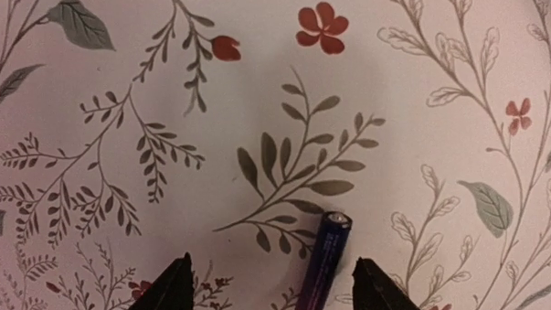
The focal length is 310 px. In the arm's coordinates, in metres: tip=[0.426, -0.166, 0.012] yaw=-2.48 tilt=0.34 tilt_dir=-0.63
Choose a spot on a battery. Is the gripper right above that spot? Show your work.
Battery: at (334, 225)
Where the gripper would land: (276, 256)
Error right in the image ≈ 0.019 m
Error up in the image ≈ 0.018 m
Image right, in the arm's axes = (cos(yaw), sin(yaw)) = (cos(-2.48), sin(-2.48)) = (-0.789, -0.614)
Image up, in the arm's axes = (-sin(yaw), cos(yaw)) = (0.614, -0.789)
Move = error right · image right + error up · image up = 0.019 · (-0.789, -0.614) + 0.018 · (0.614, -0.789) = (-0.004, -0.026) m
New position = tip + move = (0.426, -0.166) + (-0.004, -0.026) = (0.422, -0.192) m
Length of the move = √((-0.004)² + (-0.026)²) = 0.026 m
Lined up (within 0.02 m)? 0.026 ≥ 0.02, so no
